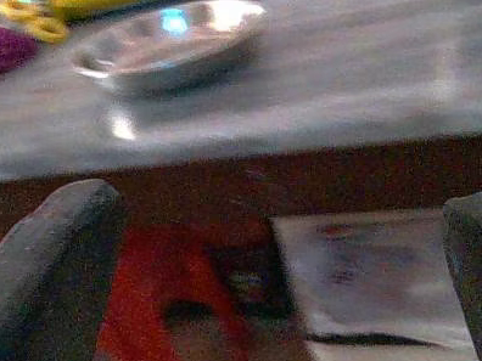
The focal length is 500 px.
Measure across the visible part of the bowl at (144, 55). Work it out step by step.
True span ≈ 13.3 cm
Endpoints: (78, 72), (262, 26)
Span in the image = sqrt((262 - 78)^2 + (72 - 26)^2) = 190 px
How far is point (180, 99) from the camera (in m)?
0.33
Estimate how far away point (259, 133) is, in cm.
27.3
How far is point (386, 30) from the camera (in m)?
0.36
